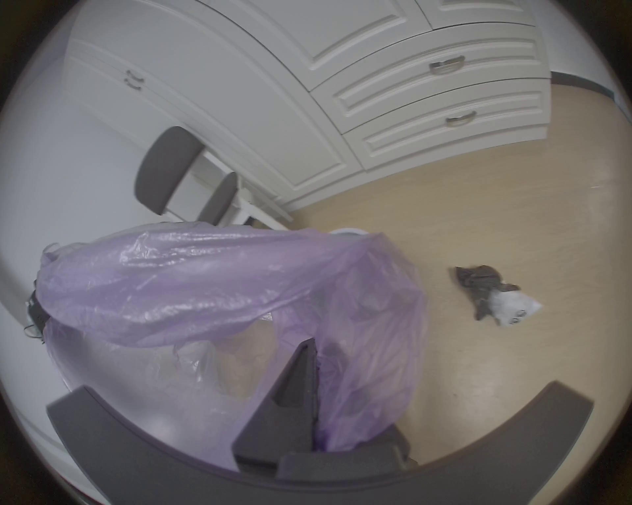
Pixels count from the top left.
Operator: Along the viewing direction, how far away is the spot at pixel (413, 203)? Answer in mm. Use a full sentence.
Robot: Relative to the camera, the spot at pixel (413, 203) sits at a depth of 541 millimeters.
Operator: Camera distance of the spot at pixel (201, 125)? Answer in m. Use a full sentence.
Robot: The camera sees the spot at pixel (201, 125) at a depth of 0.505 meters.
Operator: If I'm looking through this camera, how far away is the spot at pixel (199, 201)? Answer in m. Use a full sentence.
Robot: From the viewpoint of this photo, the spot at pixel (199, 201) is 0.893 meters away.
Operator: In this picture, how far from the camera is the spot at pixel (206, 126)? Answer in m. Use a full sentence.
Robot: The spot at pixel (206, 126) appears at a camera distance of 0.512 meters.
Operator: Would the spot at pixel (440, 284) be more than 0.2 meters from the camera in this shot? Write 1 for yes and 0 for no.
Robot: 1
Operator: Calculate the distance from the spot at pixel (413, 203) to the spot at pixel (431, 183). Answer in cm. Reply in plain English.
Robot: Straight-line distance, the spot at pixel (413, 203) to the spot at pixel (431, 183): 10.7 centimeters.
